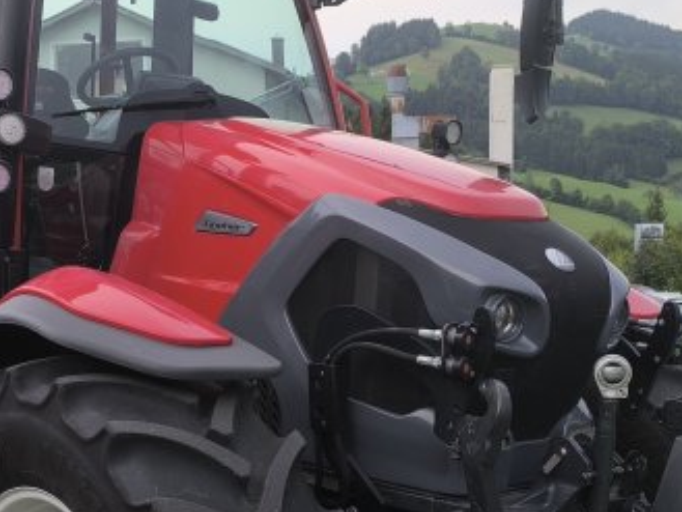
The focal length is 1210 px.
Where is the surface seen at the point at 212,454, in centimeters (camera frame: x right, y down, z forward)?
(-24, 37, 225)

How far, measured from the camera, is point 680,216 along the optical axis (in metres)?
76.3

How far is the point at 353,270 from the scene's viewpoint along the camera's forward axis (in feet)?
8.97

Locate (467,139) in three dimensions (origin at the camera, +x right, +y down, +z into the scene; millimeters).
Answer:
(408, -380, 4168)

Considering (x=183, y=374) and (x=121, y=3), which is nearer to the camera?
(x=183, y=374)

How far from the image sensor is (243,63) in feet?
12.2

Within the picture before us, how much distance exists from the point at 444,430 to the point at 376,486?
8.6 inches

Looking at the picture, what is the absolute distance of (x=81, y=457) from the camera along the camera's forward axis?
7.55 ft

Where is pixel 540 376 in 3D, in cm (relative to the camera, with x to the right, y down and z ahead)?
(43, 26, 272)

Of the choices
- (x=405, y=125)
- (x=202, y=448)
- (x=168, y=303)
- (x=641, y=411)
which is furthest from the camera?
(x=405, y=125)

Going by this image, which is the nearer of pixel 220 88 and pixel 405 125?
pixel 220 88

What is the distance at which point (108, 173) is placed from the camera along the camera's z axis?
3240 mm

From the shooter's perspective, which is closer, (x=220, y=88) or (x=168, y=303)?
(x=168, y=303)

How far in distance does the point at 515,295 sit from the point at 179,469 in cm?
86

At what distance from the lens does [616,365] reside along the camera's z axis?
268 cm

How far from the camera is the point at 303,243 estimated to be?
108 inches

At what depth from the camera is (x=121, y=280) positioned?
108 inches

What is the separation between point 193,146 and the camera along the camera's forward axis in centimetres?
312

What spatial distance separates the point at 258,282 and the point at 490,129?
3018mm

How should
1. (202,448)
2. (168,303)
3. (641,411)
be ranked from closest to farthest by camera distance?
(202,448) → (168,303) → (641,411)

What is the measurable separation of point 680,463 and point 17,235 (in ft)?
5.85

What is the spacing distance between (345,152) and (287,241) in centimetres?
37

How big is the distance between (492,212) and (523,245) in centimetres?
11
